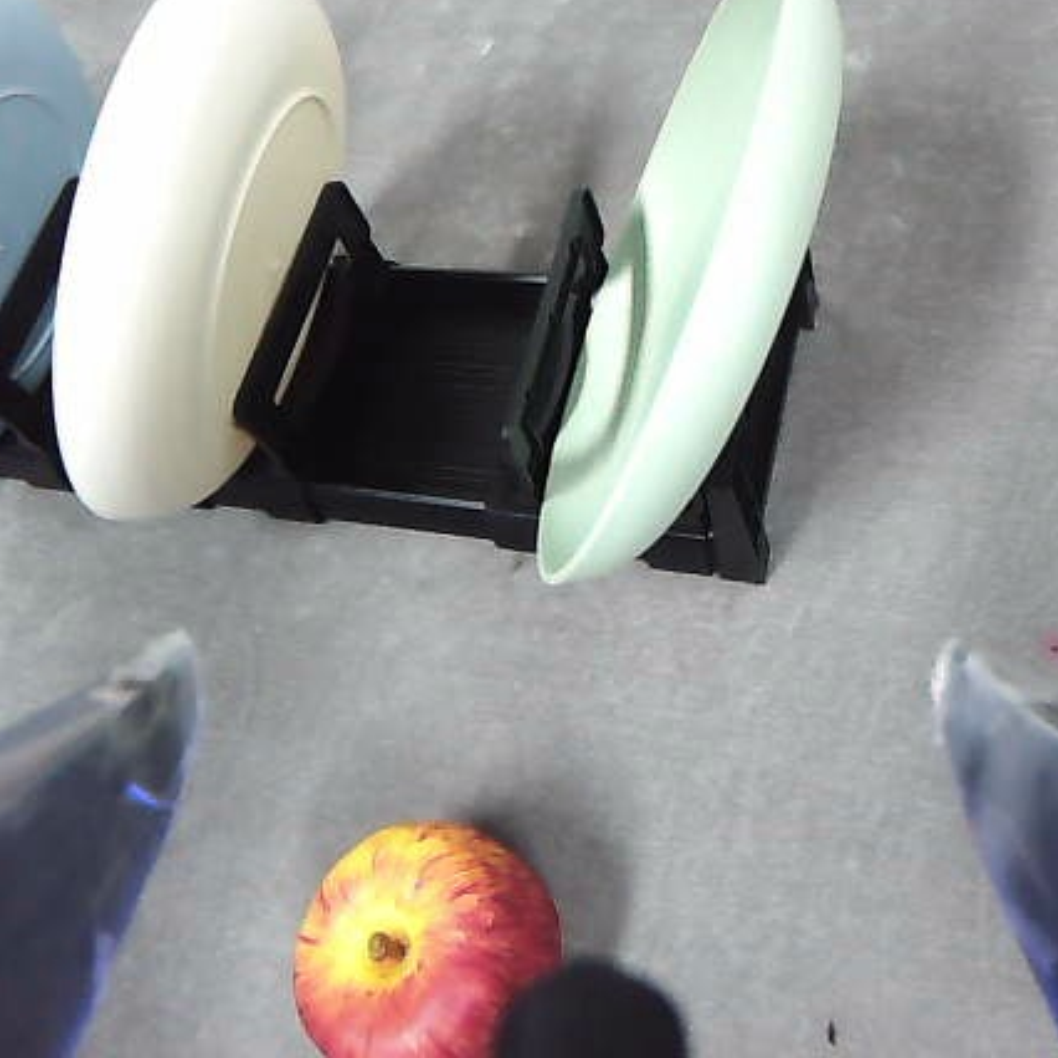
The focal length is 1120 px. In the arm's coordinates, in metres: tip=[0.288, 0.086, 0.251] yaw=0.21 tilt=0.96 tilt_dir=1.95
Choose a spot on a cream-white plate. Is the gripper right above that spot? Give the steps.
Cream-white plate: at (219, 127)
Spot straight below the gripper: (757, 978)
Offset right in the picture ≈ -0.115 m
Offset up in the picture ≈ 0.195 m
Picture right, in the arm's axes = (cos(yaw), sin(yaw)) = (cos(0.21), sin(0.21)) = (0.978, 0.208)
Picture up, in the arm's axes = (-sin(yaw), cos(yaw)) = (-0.208, 0.978)
Move = offset right · picture right + offset up · picture up = -0.115 · (0.978, 0.208) + 0.195 · (-0.208, 0.978) = (-0.153, 0.167) m
Goal = tip + move = (0.288, 0.086) + (-0.153, 0.167) = (0.135, 0.253) m
Length of the move = √((-0.153)² + 0.167²) = 0.226 m
Lined up (within 0.02 m)? 0.226 ≥ 0.02, so no
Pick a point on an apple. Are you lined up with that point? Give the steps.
Apple: at (423, 932)
Spot straight below the gripper: (757, 978)
Offset right in the picture ≈ -0.083 m
Offset up in the picture ≈ 0.005 m
Picture right, in the arm's axes = (cos(yaw), sin(yaw)) = (cos(0.21), sin(0.21)) = (0.978, 0.208)
Picture up, in the arm's axes = (-sin(yaw), cos(yaw)) = (-0.208, 0.978)
Move = offset right · picture right + offset up · picture up = -0.083 · (0.978, 0.208) + 0.005 · (-0.208, 0.978) = (-0.082, -0.012) m
Goal = tip + move = (0.288, 0.086) + (-0.082, -0.012) = (0.206, 0.074) m
Length of the move = √((-0.082)² + (-0.012)²) = 0.083 m
Lined up (within 0.02 m)? 0.083 ≥ 0.02, so no
